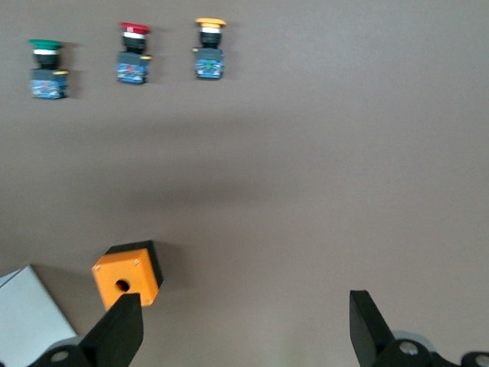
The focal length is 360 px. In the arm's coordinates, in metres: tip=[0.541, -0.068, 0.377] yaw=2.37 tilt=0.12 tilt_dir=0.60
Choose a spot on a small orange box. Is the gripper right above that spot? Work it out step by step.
Small orange box: at (122, 273)
Spot straight below the gripper: (265, 149)
Gap right in the picture ≈ -0.212 m
Gap up in the picture ≈ -0.171 m
Picture right, in the arm's axes = (cos(yaw), sin(yaw)) = (cos(2.37), sin(2.37)) = (-0.717, 0.697)
Picture up, in the arm's axes = (-sin(yaw), cos(yaw)) = (-0.697, -0.717)
Move = gap right · picture right + gap up · picture up = -0.212 · (-0.717, 0.697) + (-0.171) · (-0.697, -0.717) = (0.271, -0.025) m
Goal = tip + move = (0.541, -0.068) + (0.271, -0.025) = (0.812, -0.093) m
Length of the move = √(0.271² + (-0.025)²) = 0.272 m
Lined up (within 0.02 m)? 0.272 ≥ 0.02, so no
